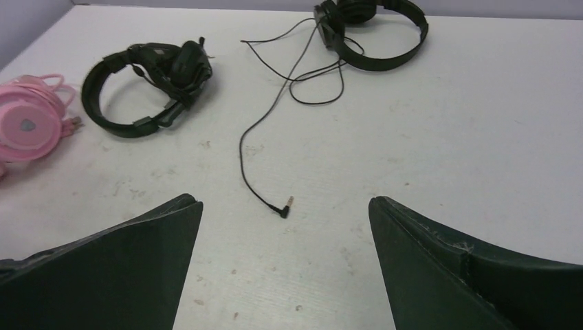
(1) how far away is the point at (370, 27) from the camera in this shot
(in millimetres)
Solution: 528 mm
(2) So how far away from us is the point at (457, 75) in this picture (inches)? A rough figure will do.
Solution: 17 in
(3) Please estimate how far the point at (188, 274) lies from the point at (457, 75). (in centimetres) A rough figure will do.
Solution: 45 cm
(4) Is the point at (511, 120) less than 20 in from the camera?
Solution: Yes
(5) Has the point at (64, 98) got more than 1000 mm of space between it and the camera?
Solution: No
